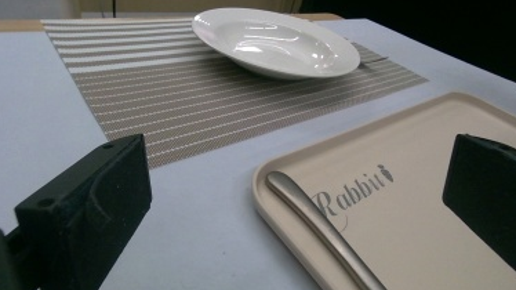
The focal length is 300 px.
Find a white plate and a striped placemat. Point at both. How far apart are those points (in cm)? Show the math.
White plate: at (283, 47), depth ≈ 43.0 cm
Striped placemat: at (164, 90), depth ≈ 29.2 cm
Offset across the image ≈ 15.0 cm
Depth offset = 43.0 - 29.2 = 13.8 cm
Distance = √(offset across the image² + depth offset²) = √(15.0² + 13.8²) = 20.4 cm
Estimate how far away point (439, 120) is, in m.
0.350
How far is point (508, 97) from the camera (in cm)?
46.9
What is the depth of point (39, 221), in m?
0.053
